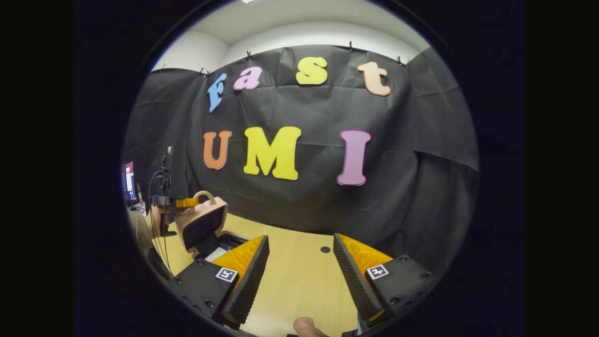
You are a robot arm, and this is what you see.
closest to cam between pixel (213, 179) and pixel (344, 79)? Answer: Pixel (344, 79)
Estimate depth: pixel (346, 232). Answer: 81.9 centimetres
which of pixel (237, 118) and pixel (419, 157) does the camera see from farther away Answer: Pixel (237, 118)
Let me know whether pixel (310, 262) is farther from the camera than 100 centimetres. Answer yes or no. Answer: No
Depth reading at pixel (339, 78)? Answer: 64.1 centimetres
